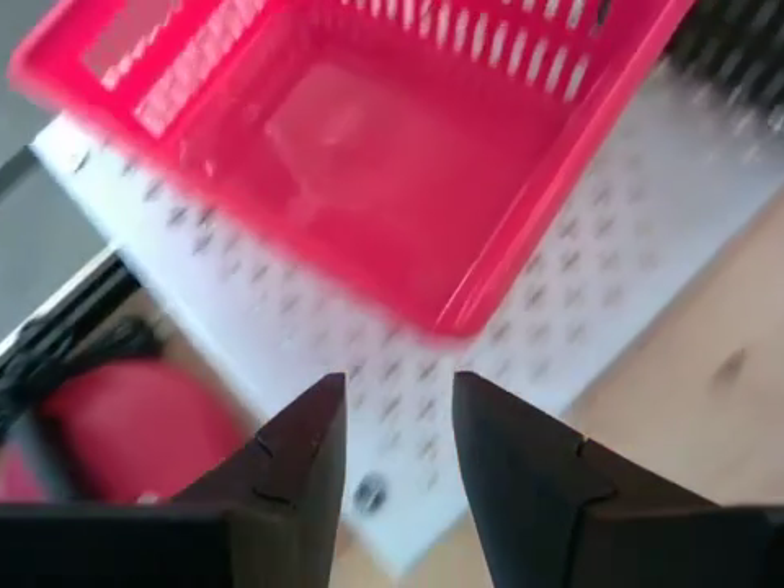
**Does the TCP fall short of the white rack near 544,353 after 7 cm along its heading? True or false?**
False.

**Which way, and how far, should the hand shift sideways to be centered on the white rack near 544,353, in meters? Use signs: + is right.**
0.046

